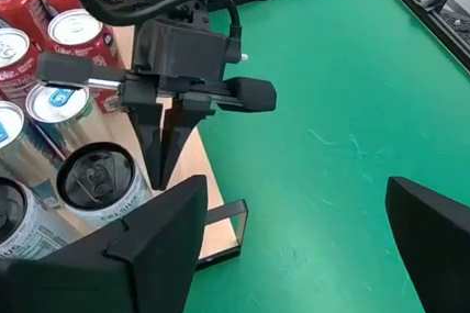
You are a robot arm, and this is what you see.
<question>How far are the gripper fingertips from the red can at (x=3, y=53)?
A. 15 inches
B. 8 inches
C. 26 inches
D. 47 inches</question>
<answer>A.</answer>
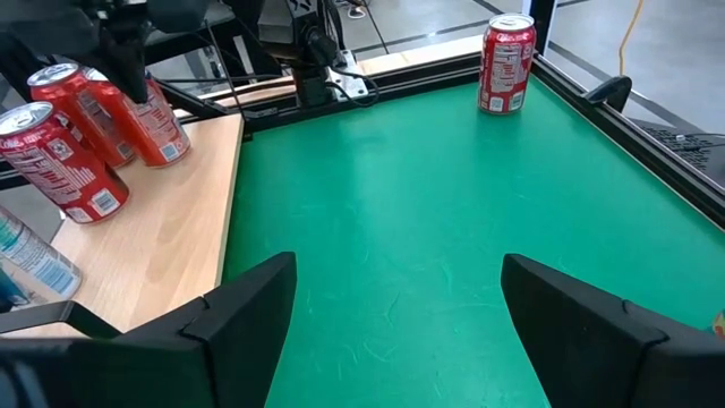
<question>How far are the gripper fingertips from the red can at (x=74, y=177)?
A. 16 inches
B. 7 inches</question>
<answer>A.</answer>
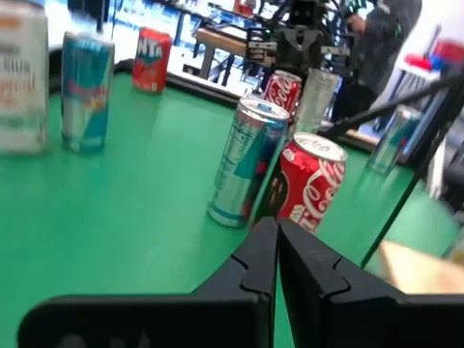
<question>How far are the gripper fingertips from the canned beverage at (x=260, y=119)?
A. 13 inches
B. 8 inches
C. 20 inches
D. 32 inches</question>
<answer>B.</answer>
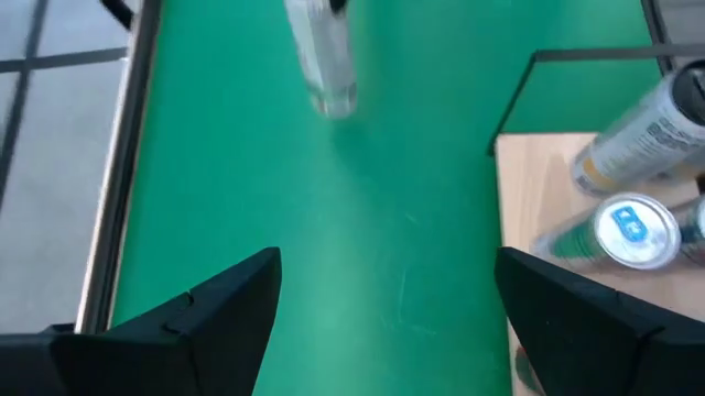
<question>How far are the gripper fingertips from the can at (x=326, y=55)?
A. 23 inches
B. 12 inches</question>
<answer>B.</answer>
